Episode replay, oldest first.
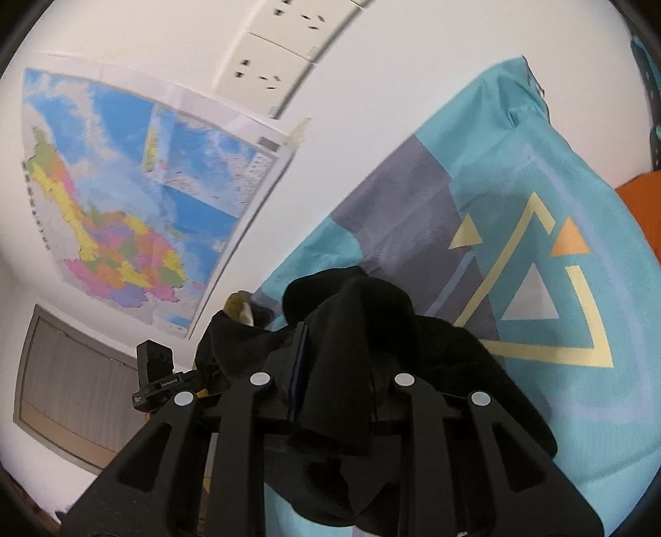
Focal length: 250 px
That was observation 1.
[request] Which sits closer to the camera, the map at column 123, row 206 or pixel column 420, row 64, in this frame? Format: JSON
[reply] {"answer": "pixel column 420, row 64"}
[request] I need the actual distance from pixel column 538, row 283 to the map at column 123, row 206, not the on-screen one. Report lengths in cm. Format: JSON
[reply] {"answer_cm": 62.7}
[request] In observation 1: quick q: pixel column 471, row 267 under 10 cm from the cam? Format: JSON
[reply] {"answer": false}
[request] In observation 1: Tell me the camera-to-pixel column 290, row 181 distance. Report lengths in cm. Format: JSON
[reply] {"answer_cm": 35.7}
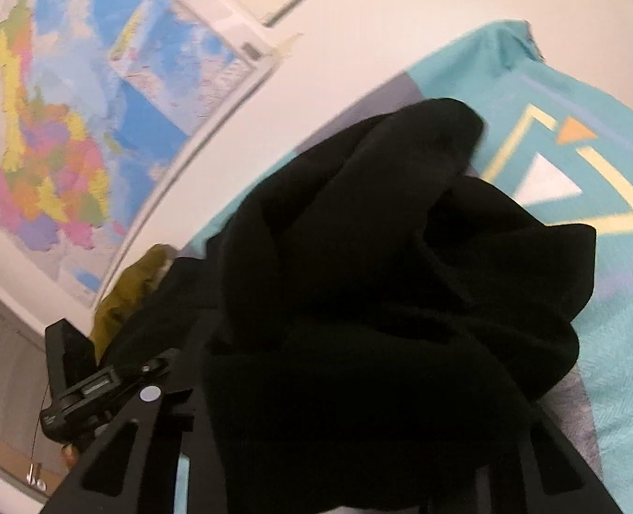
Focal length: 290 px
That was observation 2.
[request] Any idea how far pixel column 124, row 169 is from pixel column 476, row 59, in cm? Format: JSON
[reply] {"answer_cm": 55.7}
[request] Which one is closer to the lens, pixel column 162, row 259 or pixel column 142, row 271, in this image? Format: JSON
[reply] {"answer": "pixel column 142, row 271"}
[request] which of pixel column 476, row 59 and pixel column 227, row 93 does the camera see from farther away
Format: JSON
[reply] {"answer": "pixel column 227, row 93"}
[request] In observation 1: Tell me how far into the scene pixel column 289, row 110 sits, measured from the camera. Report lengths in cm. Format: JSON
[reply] {"answer_cm": 26.8}
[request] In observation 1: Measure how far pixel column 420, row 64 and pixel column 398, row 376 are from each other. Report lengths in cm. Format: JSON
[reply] {"answer_cm": 30.8}
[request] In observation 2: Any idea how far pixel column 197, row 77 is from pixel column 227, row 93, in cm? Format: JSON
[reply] {"answer_cm": 5.1}
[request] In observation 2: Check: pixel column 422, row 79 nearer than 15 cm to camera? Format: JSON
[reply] {"answer": false}
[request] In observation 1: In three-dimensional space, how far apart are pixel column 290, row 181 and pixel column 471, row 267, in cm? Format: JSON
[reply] {"answer_cm": 27.2}
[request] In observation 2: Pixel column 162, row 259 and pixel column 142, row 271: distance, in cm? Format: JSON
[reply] {"answer_cm": 7.2}
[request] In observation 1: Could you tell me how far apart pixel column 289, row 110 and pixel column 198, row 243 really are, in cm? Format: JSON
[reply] {"answer_cm": 33.0}
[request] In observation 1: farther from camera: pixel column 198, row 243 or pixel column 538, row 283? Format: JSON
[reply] {"answer": "pixel column 198, row 243"}
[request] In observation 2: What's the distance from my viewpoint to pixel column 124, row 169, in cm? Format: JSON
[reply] {"answer_cm": 40.5}
